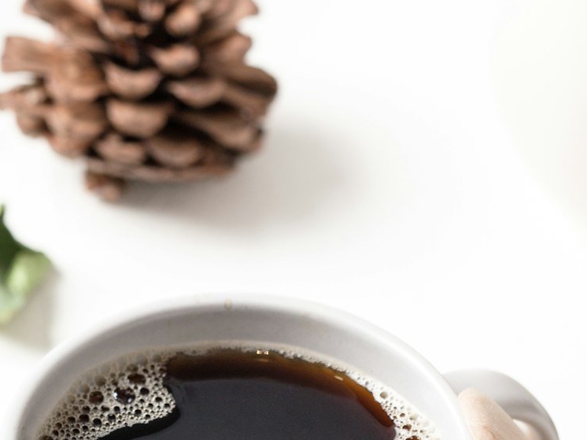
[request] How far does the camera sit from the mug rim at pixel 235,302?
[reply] Depth: 52cm.
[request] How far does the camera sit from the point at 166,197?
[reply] Depth: 70cm.
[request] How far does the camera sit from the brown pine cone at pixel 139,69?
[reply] Depth: 68cm.
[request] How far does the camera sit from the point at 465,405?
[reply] Depth: 49cm.
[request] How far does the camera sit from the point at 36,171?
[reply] Depth: 71cm.
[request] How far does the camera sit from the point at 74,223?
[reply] Depth: 69cm.
